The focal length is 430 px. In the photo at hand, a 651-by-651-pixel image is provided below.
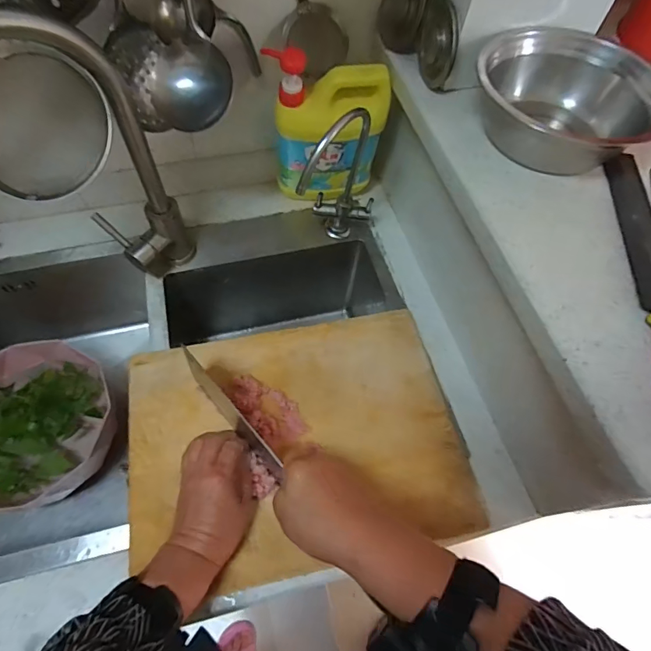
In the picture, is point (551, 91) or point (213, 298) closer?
point (551, 91)

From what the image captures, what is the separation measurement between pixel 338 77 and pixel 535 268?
33.5 cm

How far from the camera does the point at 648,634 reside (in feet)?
4.464

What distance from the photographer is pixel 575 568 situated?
59.66 inches

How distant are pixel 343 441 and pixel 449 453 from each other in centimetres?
12.1

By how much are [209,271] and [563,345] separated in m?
0.501

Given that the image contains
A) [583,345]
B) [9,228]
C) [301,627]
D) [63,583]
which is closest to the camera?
[583,345]

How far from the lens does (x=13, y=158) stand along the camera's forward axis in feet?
1.346

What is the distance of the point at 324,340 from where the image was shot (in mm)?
562

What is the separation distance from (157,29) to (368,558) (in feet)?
1.781

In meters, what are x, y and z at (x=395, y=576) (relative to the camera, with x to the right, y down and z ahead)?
(0.047, 0.172, 0.306)

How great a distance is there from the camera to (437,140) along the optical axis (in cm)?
45.4

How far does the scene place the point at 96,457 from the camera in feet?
2.011

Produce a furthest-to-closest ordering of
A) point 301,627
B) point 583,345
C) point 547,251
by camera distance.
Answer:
point 301,627
point 547,251
point 583,345

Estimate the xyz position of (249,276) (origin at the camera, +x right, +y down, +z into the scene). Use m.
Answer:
(-0.138, -0.089, 0.765)

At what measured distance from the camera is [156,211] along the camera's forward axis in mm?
551

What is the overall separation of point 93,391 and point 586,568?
162.3 centimetres

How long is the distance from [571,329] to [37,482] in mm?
705

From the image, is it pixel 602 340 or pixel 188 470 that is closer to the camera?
pixel 602 340

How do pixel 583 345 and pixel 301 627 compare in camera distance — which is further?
pixel 301 627

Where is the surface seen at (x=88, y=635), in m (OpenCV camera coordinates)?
(-0.170, 0.221, 0.309)

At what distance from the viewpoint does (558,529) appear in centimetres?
154.3

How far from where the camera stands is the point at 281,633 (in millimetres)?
1021
